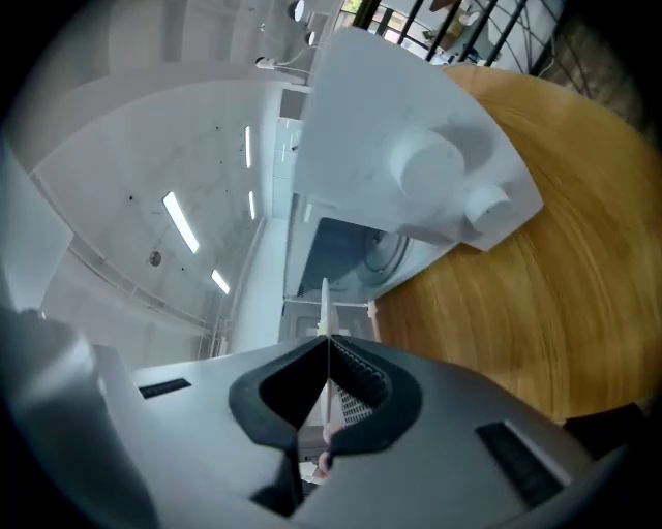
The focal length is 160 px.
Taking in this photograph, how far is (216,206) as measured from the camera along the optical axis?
13.136 feet

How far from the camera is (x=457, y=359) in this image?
0.181 metres

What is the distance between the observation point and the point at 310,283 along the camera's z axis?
0.419m

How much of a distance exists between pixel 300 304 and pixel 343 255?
0.652 feet

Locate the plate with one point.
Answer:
[326, 301]

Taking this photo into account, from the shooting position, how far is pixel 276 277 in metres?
5.690

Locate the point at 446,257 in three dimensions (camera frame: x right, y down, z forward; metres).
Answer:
(0.203, -0.008, 0.239)

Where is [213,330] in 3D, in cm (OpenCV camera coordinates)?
(-357.0, 204.9, 382.8)

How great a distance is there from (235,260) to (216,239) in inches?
44.65

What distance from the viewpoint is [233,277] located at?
500.9 centimetres

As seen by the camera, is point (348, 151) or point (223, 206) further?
point (223, 206)

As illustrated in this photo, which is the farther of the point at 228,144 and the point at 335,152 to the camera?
the point at 228,144

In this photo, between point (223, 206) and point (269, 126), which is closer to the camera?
point (269, 126)

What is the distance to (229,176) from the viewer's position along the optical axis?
4173mm

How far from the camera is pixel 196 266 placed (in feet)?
11.335

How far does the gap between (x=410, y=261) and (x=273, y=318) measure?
18.399 feet

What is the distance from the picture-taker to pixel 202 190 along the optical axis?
3.106 metres

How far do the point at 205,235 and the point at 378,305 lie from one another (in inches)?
199.47
